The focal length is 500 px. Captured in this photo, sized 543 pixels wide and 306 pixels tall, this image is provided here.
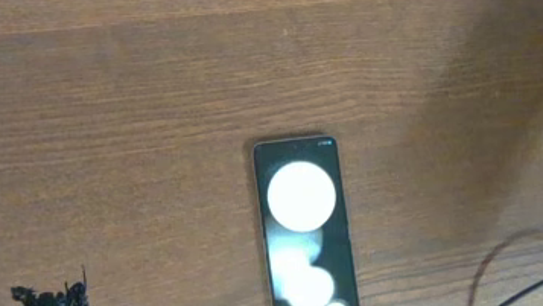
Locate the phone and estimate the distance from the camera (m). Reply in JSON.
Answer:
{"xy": [309, 242], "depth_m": 0.400}

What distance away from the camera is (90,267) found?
0.384m

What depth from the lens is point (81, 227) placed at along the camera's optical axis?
38.7cm

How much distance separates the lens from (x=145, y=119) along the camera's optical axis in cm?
40.4

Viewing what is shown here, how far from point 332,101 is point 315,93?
0.052ft

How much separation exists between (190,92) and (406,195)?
0.666 ft

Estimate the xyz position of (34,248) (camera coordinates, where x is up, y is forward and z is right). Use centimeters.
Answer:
(-7.0, 38.1, -17.2)

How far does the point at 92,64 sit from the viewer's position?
1.326 feet

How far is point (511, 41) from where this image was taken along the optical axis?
459 millimetres

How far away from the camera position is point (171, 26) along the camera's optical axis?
1.365 feet

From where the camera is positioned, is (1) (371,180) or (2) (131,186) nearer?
(2) (131,186)

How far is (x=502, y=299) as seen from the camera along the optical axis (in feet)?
1.387

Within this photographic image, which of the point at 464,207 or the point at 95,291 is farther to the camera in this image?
the point at 464,207

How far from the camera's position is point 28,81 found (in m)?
0.396

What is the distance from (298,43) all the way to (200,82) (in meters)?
0.091

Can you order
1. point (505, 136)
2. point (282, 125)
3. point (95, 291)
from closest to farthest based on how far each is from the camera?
point (95, 291) → point (282, 125) → point (505, 136)

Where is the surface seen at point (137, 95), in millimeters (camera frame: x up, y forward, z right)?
(46, 405, -104)

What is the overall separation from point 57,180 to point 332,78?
233 millimetres
